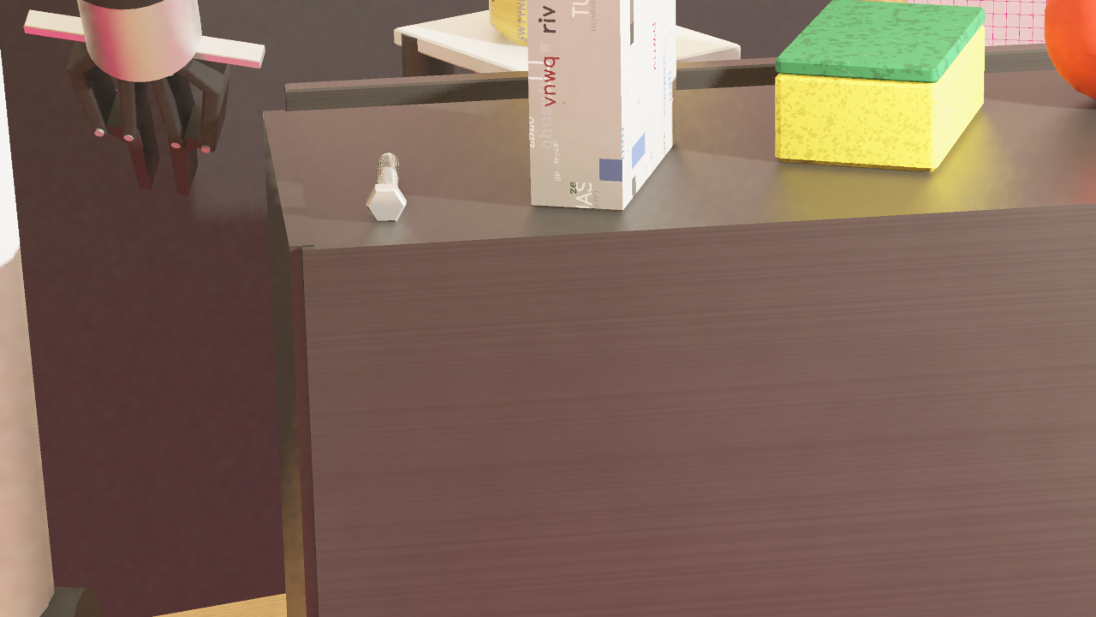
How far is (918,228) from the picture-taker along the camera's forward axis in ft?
4.141

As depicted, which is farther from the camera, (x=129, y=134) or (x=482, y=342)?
(x=129, y=134)

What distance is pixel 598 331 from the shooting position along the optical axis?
125.9 cm

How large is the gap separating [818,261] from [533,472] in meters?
0.127

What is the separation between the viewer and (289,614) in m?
1.443

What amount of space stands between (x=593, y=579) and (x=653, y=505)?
36 mm

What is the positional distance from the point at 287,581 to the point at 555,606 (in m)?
0.192

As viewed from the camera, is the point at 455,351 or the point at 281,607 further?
the point at 281,607

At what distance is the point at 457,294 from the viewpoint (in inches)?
49.13

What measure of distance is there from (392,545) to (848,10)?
0.285 meters

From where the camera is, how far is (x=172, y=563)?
6.725ft

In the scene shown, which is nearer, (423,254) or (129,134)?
(423,254)

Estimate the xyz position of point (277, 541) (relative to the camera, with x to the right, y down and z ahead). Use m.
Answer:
(-0.158, 0.136, 2.071)

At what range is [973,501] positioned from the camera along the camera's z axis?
1299 mm

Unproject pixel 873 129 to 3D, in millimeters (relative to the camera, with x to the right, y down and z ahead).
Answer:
(121, -66, 1308)

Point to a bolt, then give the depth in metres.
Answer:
[386, 191], 1.260 metres

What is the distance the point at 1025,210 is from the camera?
1.265 meters

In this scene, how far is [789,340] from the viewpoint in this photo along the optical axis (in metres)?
1.270
